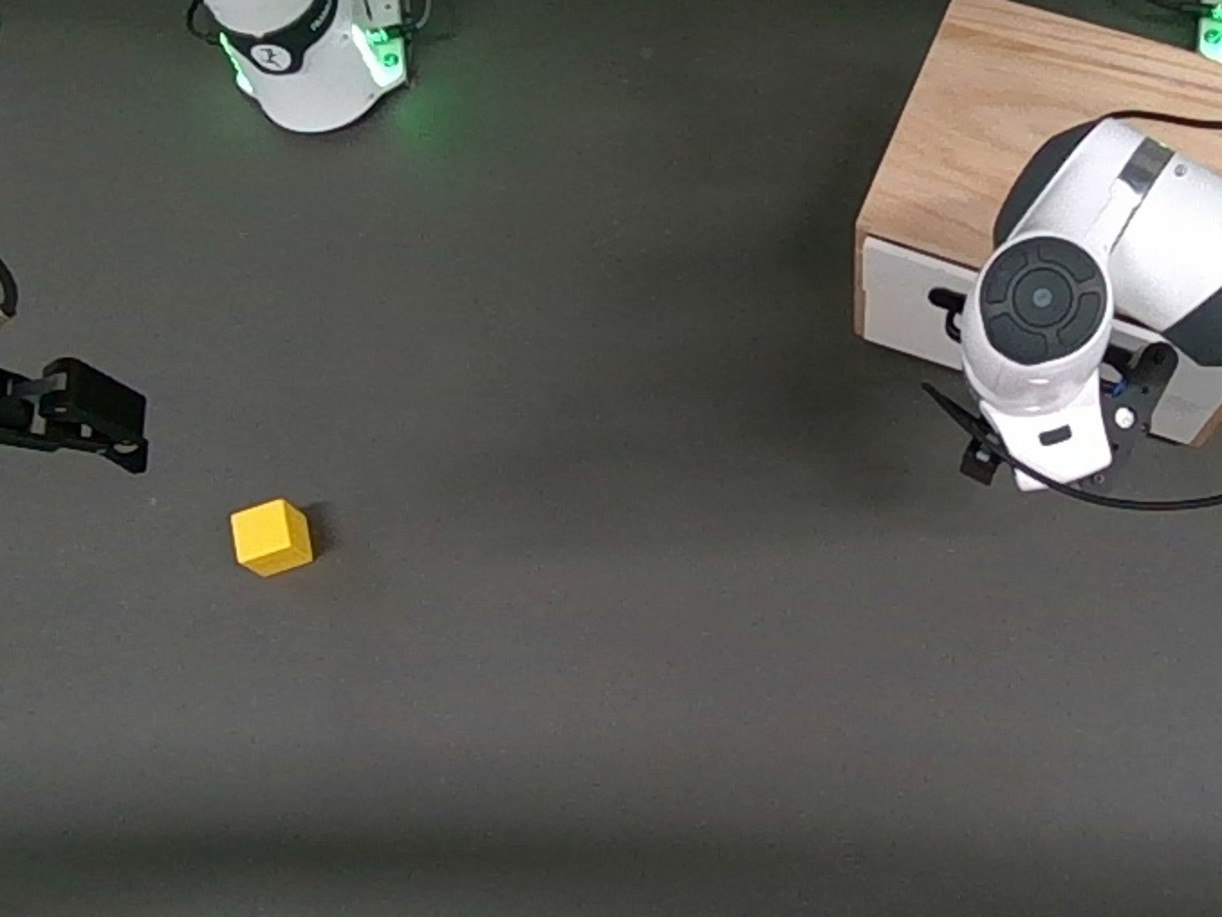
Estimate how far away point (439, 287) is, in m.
1.194
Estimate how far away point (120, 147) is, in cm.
127.2
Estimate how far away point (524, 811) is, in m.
1.013
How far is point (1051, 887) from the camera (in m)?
0.972
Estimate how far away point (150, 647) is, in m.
1.069
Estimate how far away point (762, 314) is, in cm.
117.0
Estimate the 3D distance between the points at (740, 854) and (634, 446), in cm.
38.5
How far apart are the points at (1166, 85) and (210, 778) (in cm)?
101.2
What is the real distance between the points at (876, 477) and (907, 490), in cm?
3.1
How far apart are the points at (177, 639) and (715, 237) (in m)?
0.635
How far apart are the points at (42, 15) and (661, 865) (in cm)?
117.5
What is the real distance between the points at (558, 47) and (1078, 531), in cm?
75.8
